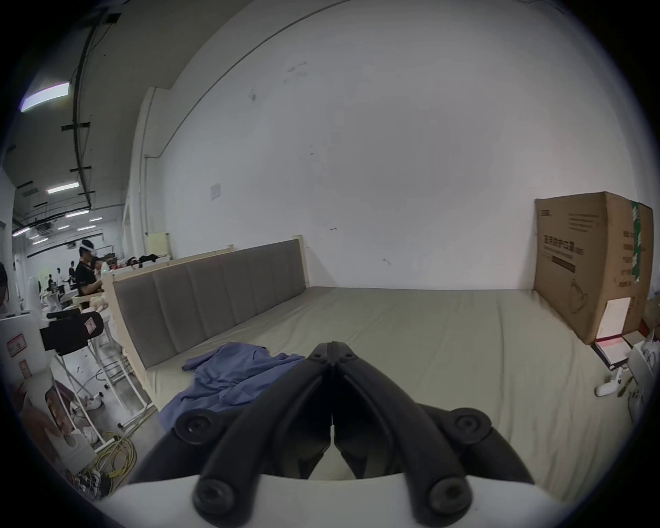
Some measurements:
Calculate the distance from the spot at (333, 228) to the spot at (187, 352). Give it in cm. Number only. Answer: 106.7
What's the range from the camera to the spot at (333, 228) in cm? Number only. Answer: 125.4
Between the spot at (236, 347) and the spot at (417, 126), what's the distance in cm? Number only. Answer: 139.1
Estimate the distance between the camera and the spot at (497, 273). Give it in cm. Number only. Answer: 81.4
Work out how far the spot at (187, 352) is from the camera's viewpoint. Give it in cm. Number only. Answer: 60.9
